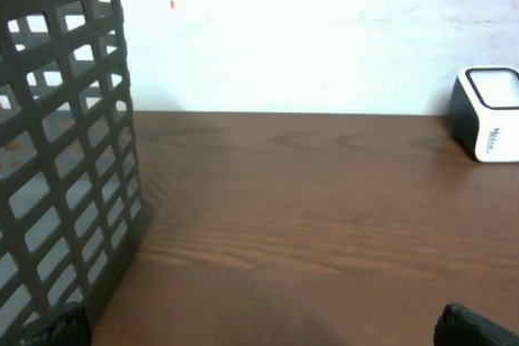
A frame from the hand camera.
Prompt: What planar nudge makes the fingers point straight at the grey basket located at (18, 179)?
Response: Slide 10.8 centimeters to the left and 0.7 centimeters up.

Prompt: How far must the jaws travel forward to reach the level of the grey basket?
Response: Estimated 7.9 centimeters.

